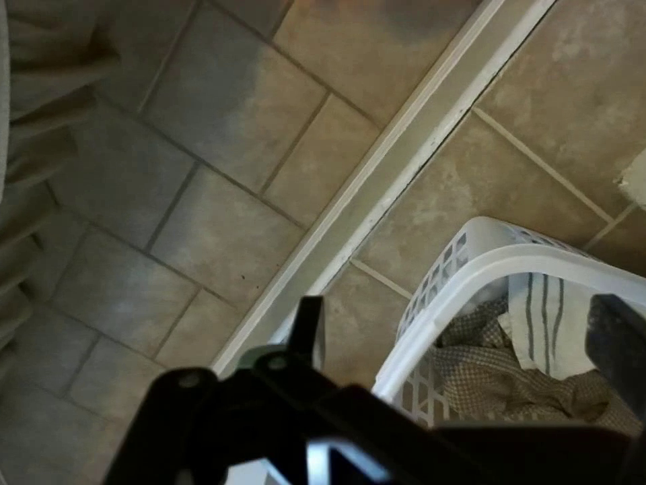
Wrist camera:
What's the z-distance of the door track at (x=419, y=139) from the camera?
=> 79.6 centimetres from the camera.
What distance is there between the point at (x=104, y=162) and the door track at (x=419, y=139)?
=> Approximately 77.3 centimetres.
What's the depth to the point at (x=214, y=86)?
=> About 108.1 centimetres.
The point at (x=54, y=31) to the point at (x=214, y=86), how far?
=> Around 29.4 centimetres.
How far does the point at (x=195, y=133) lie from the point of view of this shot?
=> 113.4 centimetres or so.
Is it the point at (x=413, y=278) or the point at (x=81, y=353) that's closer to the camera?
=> The point at (x=413, y=278) sits closer.
